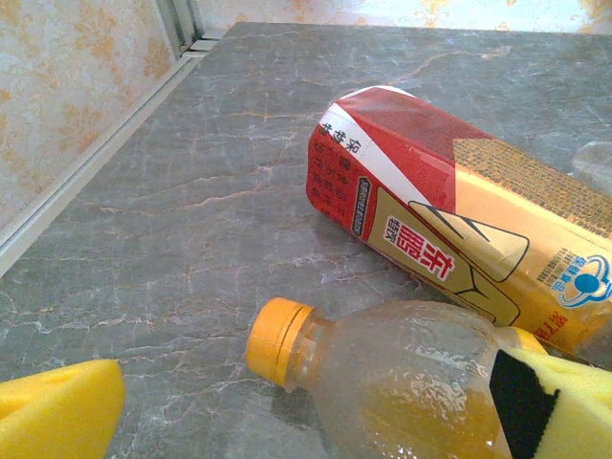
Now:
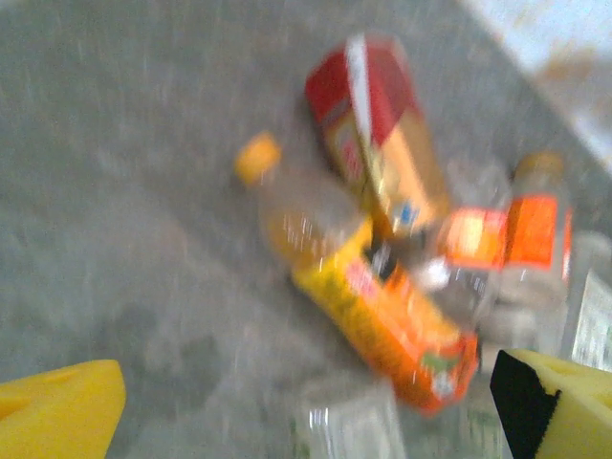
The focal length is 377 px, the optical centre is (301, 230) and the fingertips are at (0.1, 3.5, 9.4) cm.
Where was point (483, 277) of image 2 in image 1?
out of view
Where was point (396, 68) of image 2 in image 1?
[406, 113]
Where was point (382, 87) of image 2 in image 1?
[403, 140]
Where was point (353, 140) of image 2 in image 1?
[408, 222]
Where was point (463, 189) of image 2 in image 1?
out of view
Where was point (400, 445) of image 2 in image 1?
out of view
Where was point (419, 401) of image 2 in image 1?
out of view
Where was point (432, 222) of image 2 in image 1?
out of view
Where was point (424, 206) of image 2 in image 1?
[604, 248]
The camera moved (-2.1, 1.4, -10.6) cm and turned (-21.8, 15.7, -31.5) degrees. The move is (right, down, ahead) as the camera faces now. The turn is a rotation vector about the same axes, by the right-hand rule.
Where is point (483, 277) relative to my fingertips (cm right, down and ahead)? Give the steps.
Same point in image 1: out of view, so can't triangulate
Estimated depth ≈ 27.6 cm
Right of the camera = (x − centre x) × depth ÷ focal length = (483 − 301) × 27.6 ÷ 377 = 13.3 cm
Down from the camera = (y − centre y) × depth ÷ focal length = (277 − 230) × 27.6 ÷ 377 = 3.4 cm
From the fingertips = (right, down, depth) − fingertips = (13.3, 3.4, 27.6) − (0.1, 3.5, 9.4) = (13.2, -0.1, 18.2) cm
Between the fingers? no
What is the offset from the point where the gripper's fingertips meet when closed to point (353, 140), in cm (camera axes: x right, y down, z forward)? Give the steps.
Same point in image 1: (408, 222)
Lens distortion: small
With the camera's turn undone = (408, 222) rotated by (21.8, -15.7, 31.5) degrees = (337, 112)
Shift in y = 112 − 140 = -28 px
Pixels from centre = 112 − 230 = -118 px
Depth = (focal length × move down − pixels from centre × move ahead) ÷ shift = (377 × 1.4 − (-118) × (-10.6)) ÷ (-28) = (527.8 − 1250.8) ÷ (-28) = -723 ÷ (-28) = 25.8 cm
Right of the camera = (x − centre x) × depth ÷ focal length = (353 − 301) × 25.8 ÷ 377 = 3.6 cm
Down from the camera = (y − centre y) × depth ÷ focal length = (140 − 230) × 25.8 ÷ 377 = -6.2 cm
From the fingertips = (right, down, depth) − fingertips = (3.6, -6.2, 25.8) − (0.1, 3.5, 9.4) = (3.5, -9.7, 16.4) cm
Between the fingers? no
